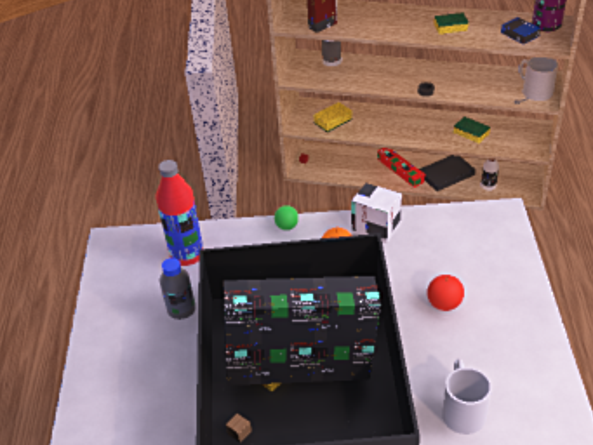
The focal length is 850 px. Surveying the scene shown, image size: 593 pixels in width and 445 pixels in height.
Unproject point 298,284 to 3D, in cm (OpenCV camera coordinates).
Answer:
(0.3, 9.1, 123.8)

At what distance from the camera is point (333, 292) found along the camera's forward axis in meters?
1.226

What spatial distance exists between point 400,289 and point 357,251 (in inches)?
4.56

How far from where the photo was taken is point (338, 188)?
2984mm

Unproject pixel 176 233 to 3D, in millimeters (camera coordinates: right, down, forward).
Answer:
(-210, 21, 1497)

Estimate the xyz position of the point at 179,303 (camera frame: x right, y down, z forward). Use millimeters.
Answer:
(-196, 137, 1427)

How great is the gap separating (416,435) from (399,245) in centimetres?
50.4

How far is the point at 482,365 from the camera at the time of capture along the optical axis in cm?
133.9

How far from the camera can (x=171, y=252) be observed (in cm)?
154.1

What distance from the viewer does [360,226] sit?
5.143ft

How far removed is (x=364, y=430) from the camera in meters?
1.259

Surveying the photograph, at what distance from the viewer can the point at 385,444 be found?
3.664ft

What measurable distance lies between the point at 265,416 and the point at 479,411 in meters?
0.324

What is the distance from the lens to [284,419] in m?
1.283

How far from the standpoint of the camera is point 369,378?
4.289 feet

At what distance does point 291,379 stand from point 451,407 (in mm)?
247
